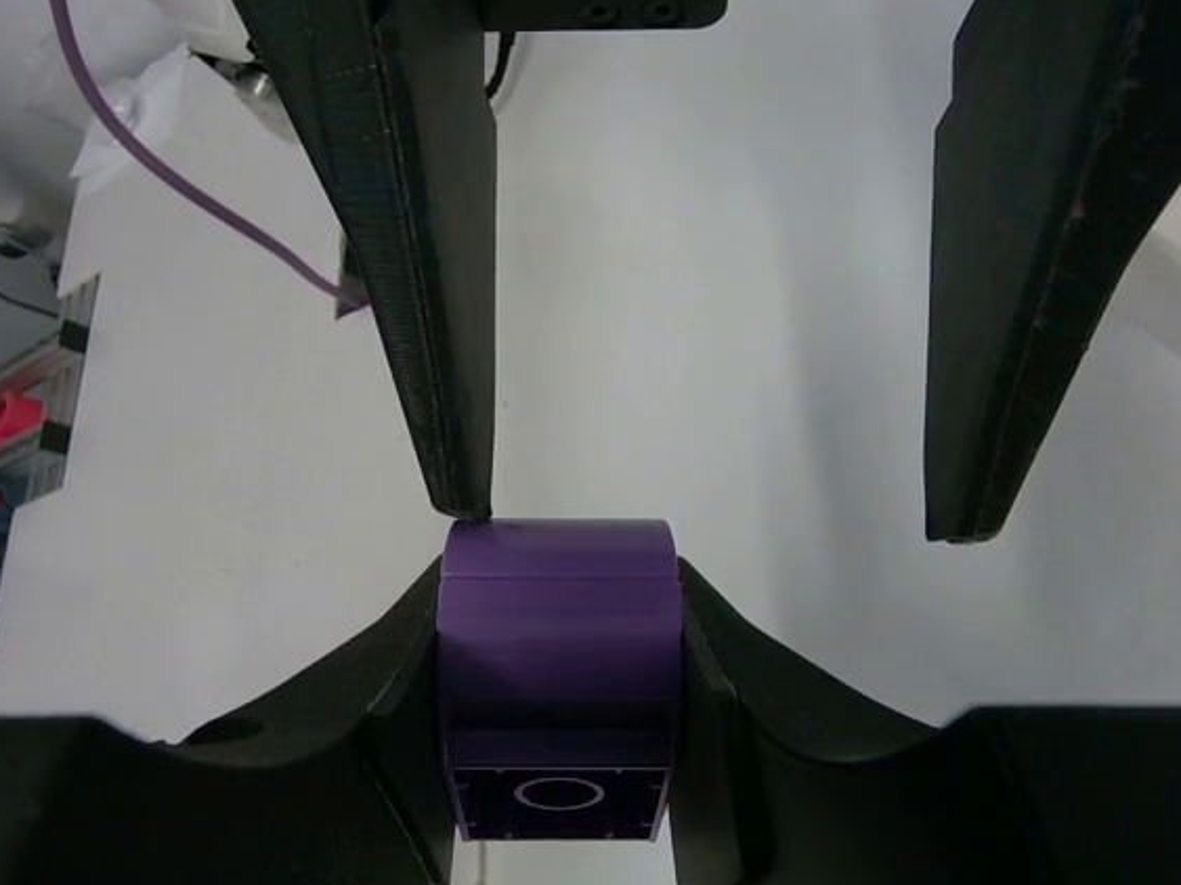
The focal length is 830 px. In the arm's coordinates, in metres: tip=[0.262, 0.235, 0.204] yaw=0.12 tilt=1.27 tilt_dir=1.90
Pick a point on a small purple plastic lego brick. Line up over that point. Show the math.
Small purple plastic lego brick: pixel (556, 609)
Where the gripper would land: (879, 675)
Offset right in the image ≈ 0.021 m (as if seen from straight overhead; perspective puts the point's pixel left of the landing spot)
Offset up in the image ≈ -0.012 m (as if seen from straight overhead; perspective puts the point's pixel above the landing spot)
Image right, in the arm's axes = (cos(yaw), sin(yaw)) = (cos(0.12), sin(0.12)) = (0.993, 0.120)
Image up, in the arm's axes = (-sin(yaw), cos(yaw)) = (-0.120, 0.993)
Move = offset right × image right + offset up × image up = 0.021 × (0.993, 0.120) + (-0.012) × (-0.120, 0.993) = (0.022, -0.009) m
New position = tip + move = (0.262, 0.235) + (0.022, -0.009) = (0.284, 0.226) m
Length of the move = √(0.022² + (-0.009)²) = 0.024 m
Already lined up (within 0.02 m)? 0.024 ≥ 0.02, so no
